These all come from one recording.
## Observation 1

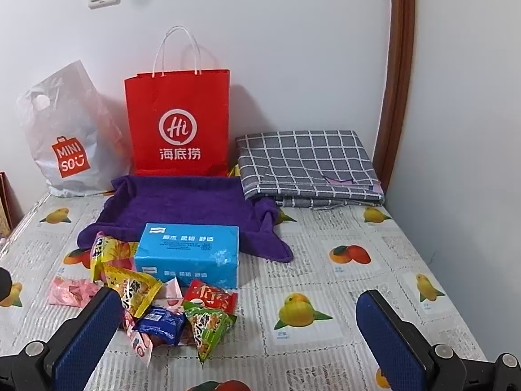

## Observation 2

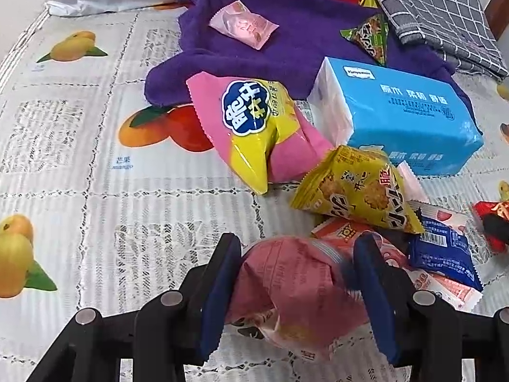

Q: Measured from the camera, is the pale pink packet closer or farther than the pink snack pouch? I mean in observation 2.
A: farther
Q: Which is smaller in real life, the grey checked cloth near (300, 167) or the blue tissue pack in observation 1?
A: the blue tissue pack
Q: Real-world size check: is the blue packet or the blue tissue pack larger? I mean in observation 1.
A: the blue tissue pack
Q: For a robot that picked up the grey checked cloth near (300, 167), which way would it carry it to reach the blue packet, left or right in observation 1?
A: left
